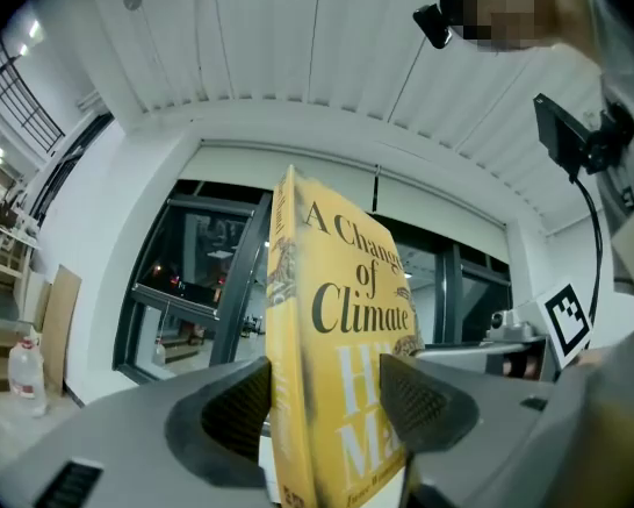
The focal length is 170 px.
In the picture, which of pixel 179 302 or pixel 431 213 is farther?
pixel 431 213

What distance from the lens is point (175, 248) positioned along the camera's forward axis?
121.1cm

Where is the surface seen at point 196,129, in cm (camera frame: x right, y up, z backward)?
(-114.4, 122.2, -133.2)

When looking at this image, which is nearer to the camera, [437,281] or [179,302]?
[179,302]

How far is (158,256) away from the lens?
3.838ft

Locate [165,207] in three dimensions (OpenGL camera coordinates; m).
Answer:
(-1.298, 0.429, -1.235)

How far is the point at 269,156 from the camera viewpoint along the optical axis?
143.3 centimetres

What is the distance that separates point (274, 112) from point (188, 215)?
3.734 feet

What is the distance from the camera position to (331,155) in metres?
1.450

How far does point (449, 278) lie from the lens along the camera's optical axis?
1.288 m

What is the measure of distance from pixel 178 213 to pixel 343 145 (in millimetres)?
1517

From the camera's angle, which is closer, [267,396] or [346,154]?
[267,396]

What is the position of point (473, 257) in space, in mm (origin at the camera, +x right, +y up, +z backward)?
(1508, 0, -1367)

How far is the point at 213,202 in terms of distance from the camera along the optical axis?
1268 mm

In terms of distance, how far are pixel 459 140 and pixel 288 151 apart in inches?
61.24

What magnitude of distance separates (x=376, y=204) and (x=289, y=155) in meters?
0.860

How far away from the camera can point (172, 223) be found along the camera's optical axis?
4.162 feet

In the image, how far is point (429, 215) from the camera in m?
1.359

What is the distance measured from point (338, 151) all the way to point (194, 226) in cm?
135.4

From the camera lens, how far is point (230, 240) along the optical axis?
1.253 m

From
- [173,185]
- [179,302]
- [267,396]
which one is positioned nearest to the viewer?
[267,396]

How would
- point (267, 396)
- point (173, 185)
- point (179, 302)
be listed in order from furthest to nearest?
point (173, 185)
point (179, 302)
point (267, 396)

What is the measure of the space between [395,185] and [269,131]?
1.181m
